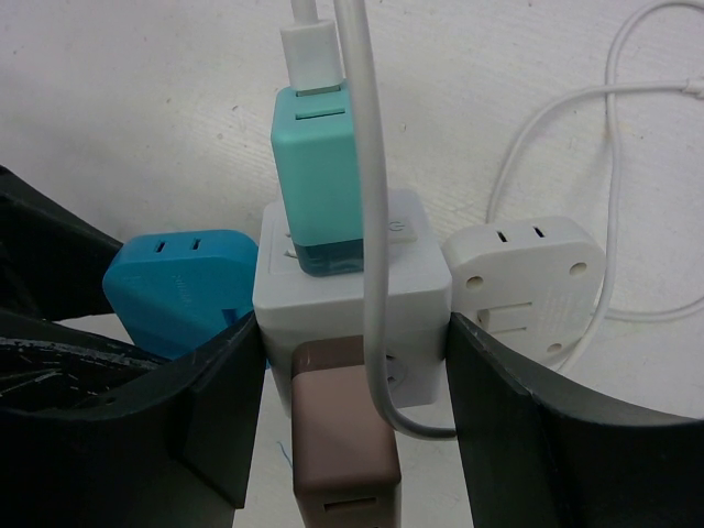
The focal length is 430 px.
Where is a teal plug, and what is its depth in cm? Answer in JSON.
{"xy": [314, 129], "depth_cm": 10.2}
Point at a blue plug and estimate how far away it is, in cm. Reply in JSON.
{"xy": [177, 288], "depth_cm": 15.1}
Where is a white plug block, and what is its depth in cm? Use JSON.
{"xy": [526, 277], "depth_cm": 13.9}
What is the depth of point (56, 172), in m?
0.274
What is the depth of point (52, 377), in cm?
12.6
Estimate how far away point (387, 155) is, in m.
0.240
